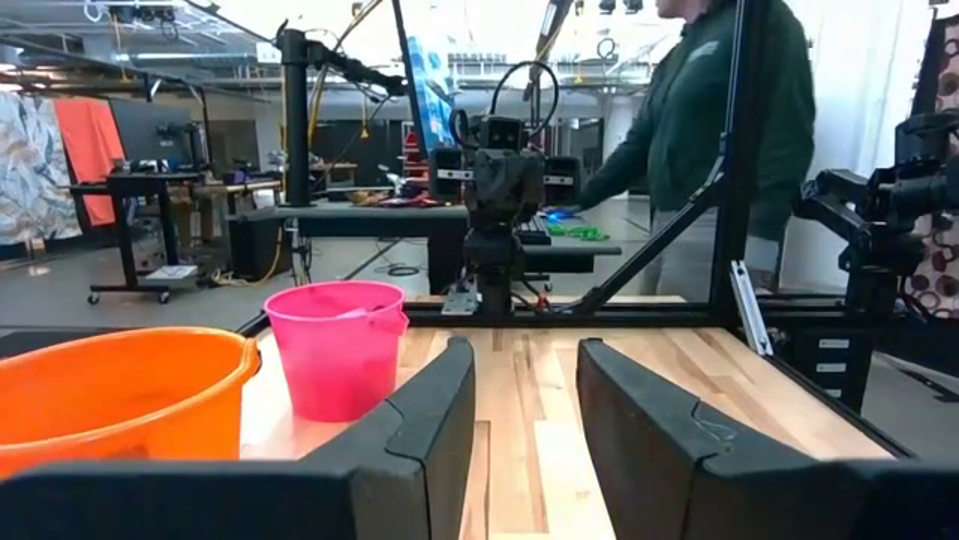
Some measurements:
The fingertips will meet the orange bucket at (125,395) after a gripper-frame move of 27.8 centimetres left, 15.1 centimetres down and 20.8 centimetres forward.
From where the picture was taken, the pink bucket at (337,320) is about 45.3 centimetres away.
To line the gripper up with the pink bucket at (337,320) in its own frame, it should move 14.8 centimetres left and 13.9 centimetres down.
